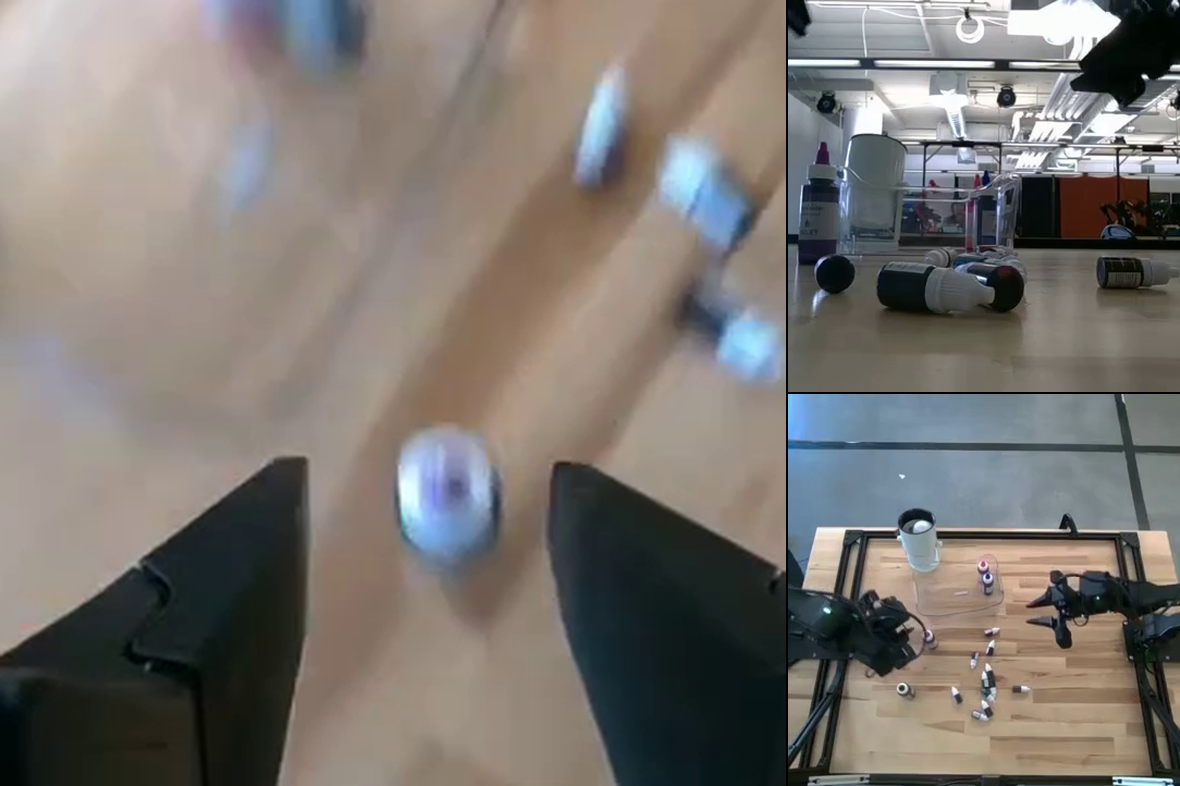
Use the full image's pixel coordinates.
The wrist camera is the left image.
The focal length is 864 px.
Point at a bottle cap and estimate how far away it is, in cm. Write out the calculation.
Location: (447, 495)
Edge pixels: (448, 428), (448, 569)
Size in pixels = 569 - 428 = 141 px
Physical size ≈ 5.6 cm
Distance = focal length × physical size / size in pixels = 864 × 5.6 / 141 = 34.3 cm
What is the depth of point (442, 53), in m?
0.405
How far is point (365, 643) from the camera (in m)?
0.329
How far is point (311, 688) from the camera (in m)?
0.326
